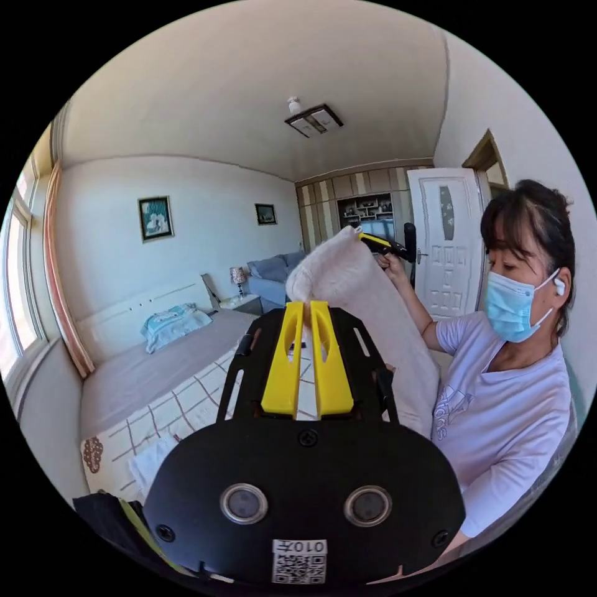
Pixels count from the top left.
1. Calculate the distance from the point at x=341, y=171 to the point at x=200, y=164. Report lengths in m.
3.240 m
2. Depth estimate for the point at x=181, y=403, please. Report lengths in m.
0.815 m
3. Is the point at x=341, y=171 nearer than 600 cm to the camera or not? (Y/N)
Y
